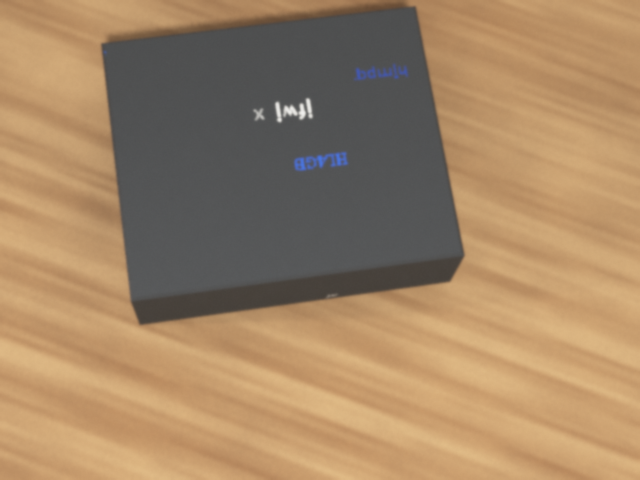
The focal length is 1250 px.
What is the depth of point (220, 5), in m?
0.370
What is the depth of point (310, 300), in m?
0.342
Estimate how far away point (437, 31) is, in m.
0.371
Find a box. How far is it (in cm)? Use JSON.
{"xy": [279, 164], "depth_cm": 32.7}
